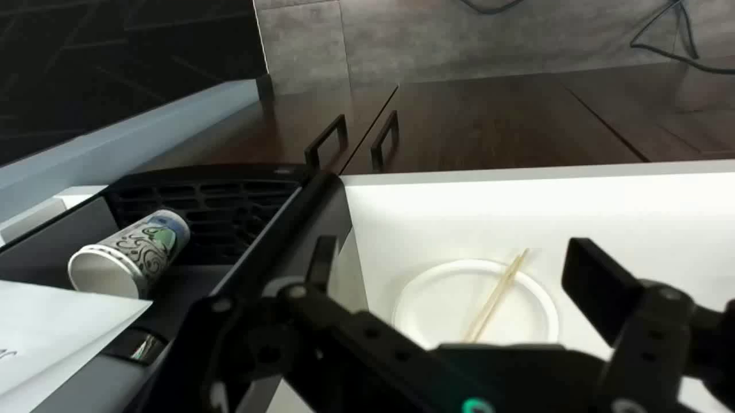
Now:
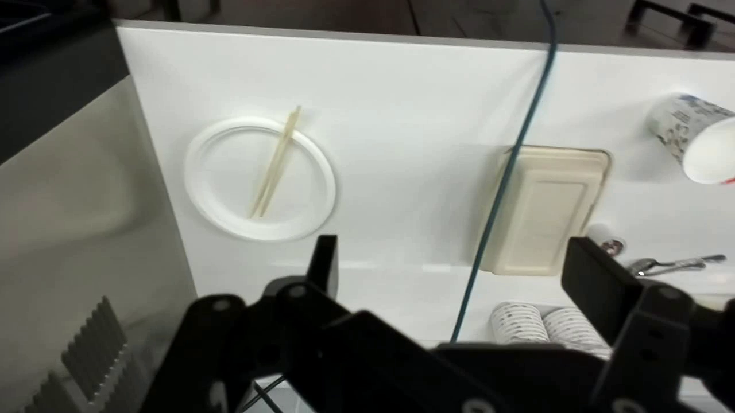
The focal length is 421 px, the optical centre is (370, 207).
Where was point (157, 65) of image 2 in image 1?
[378, 216]
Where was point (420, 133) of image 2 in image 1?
[667, 265]
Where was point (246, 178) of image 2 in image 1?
[454, 317]
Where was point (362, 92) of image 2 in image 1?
[595, 227]
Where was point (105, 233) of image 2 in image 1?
hidden
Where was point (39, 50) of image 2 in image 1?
[305, 229]
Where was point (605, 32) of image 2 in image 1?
out of view
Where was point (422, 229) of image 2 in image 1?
hidden
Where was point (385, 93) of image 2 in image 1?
[623, 226]
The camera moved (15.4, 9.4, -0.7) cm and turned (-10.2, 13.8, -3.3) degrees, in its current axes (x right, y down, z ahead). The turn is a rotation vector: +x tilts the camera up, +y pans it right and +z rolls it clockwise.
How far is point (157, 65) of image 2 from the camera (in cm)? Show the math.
Same point in image 1: (378, 216)
Lens distortion: small
Corrected for the turn = (378, 216) rotated by (10.2, -13.8, 3.3) degrees = (276, 137)
Disparity in x = 276 - 157 = 119 px
Pixels from centre = 276 - 370 = -94 px
Depth = (focal length * move right - pixels from centre * move ahead) / disparity = (421 * 15.4 - (-94) * (-0.7)) / 119 = (6483.4 - 65.8) / 119 = 6417.6 / 119 = 53.9 cm
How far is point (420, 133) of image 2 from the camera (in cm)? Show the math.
Same point in image 1: (667, 265)
Lens distortion: small
Corrected for the turn = (667, 265) rotated by (10.2, -13.8, 3.3) degrees = (532, 199)
Disparity in x = 532 - 420 = 112 px
Pixels from centre = 532 - 370 = 162 px
Depth = (focal length * move right - pixels from centre * move ahead) / disparity = (421 * 15.4 - 162 * (-0.7)) / 112 = (6483.4 - (-113.4)) / 112 = 6596.8 / 112 = 58.9 cm
